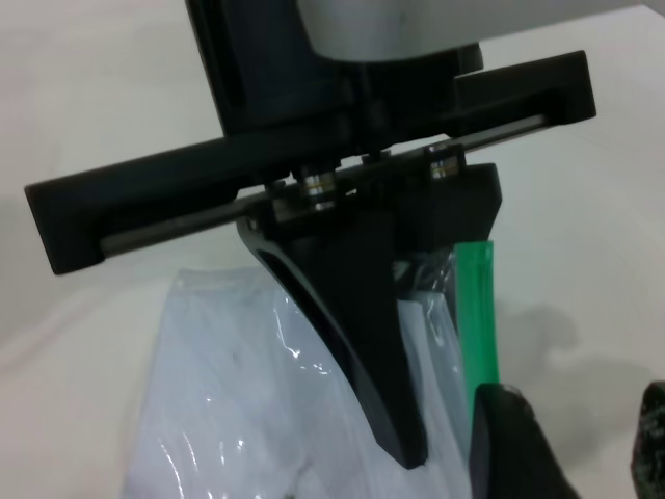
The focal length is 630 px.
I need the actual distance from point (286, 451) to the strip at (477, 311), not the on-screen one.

Roughly 20.7 cm

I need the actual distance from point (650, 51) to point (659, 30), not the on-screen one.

Roughly 2.0 cm

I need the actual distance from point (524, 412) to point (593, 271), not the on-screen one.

Roughly 23.3 cm

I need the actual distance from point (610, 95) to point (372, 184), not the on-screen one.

Roughly 29.1 cm

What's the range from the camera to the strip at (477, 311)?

Roughly 12.4 cm

